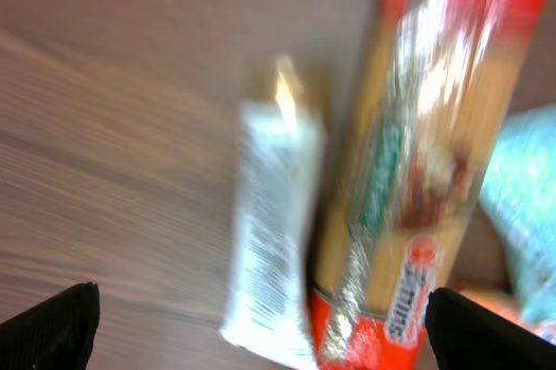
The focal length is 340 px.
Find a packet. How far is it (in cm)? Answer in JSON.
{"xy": [265, 327], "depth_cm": 24.4}
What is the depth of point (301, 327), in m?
0.236
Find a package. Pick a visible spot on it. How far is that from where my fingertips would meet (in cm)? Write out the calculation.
Where the fingertips would meet: pixel (263, 304), depth ≈ 9.5 cm
Package: pixel (449, 47), depth ≈ 16.4 cm
Forward = object depth - fingertip depth = 16.4 - 9.5 = 6.9 cm
Right of the fingertips ≈ 9.0 cm
Down from the fingertips ≈ -9.8 cm
Total distance = √(forward² + right² + down²) = √(6.9² + 9.0² + (-9.8)²) = 15.0 cm
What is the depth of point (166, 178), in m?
0.243
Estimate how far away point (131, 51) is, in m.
0.220
